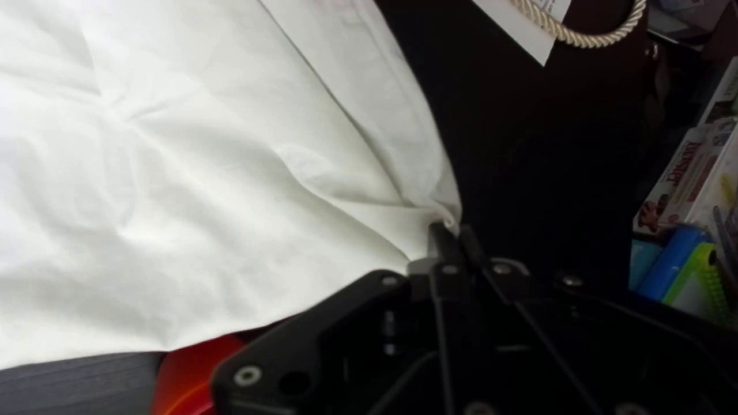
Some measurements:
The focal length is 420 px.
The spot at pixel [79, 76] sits 8.8 inches from the camera.
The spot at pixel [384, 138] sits 7.7 inches from the camera.
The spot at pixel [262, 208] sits 9.0 inches from the camera.
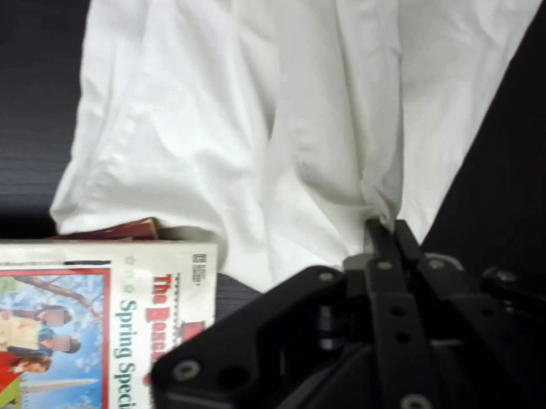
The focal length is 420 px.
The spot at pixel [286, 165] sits 7.8 inches from the camera.
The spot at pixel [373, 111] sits 6.8 inches from the camera.
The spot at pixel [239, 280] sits 10.8 inches from the camera.
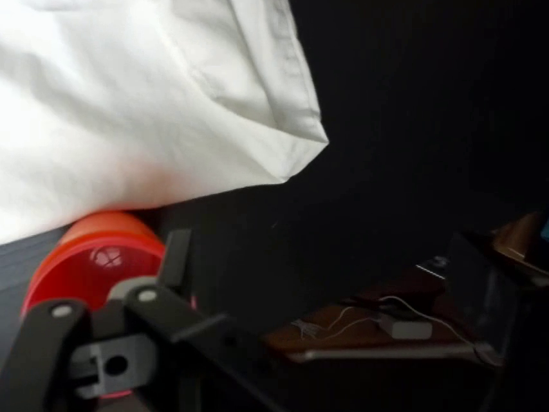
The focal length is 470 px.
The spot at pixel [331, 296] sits 14.8 inches from the camera.
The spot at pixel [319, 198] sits 13.7 inches from the camera.
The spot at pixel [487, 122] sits 14.8 inches from the camera.
